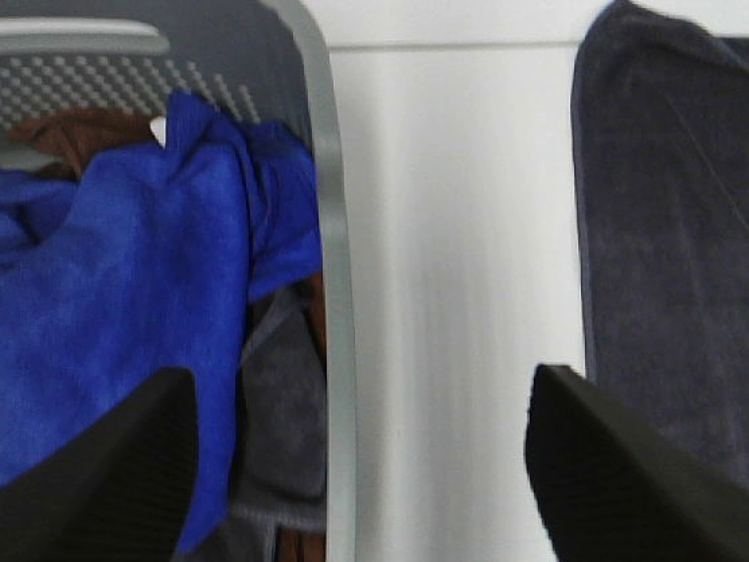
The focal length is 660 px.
Counting only the direction the gripper points, the blue cloth at pixel x=96, y=296 is ahead of the jaw tips by 0.182 m.
Measured sideways from the fingers, the position of the blue cloth at pixel x=96, y=296 is 0.121 m to the left.
